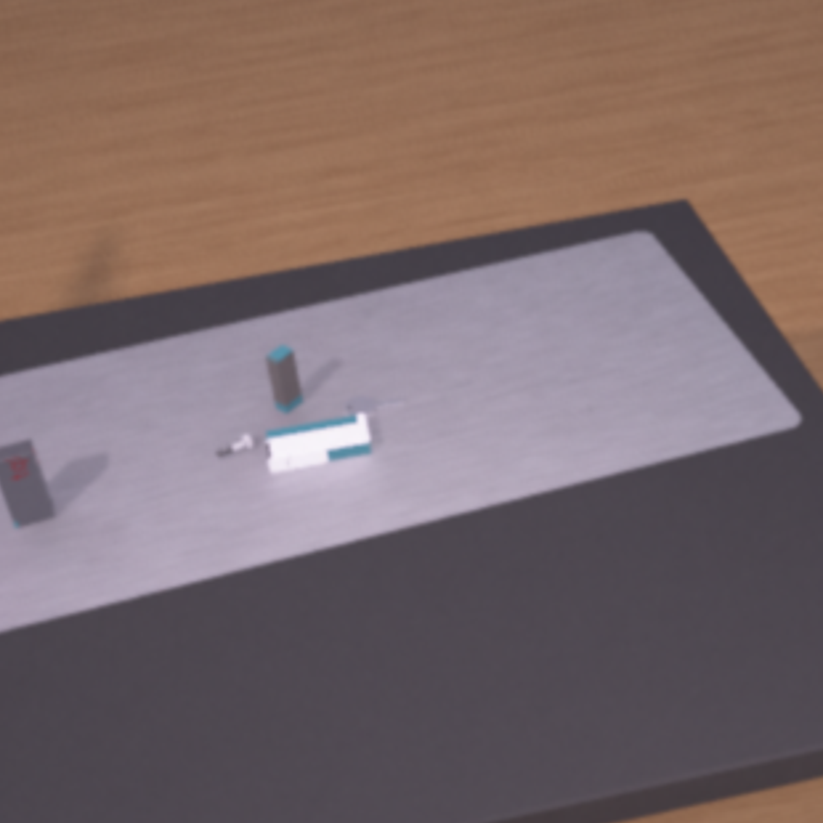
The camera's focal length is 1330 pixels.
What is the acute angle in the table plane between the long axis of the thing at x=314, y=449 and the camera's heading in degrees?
86°.
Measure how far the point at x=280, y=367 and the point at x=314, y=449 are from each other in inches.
2.9 inches.
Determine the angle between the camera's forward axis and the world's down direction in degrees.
52°.
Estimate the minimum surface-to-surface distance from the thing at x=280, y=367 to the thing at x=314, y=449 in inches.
1.2 inches.
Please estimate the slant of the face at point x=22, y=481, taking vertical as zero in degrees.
0°.
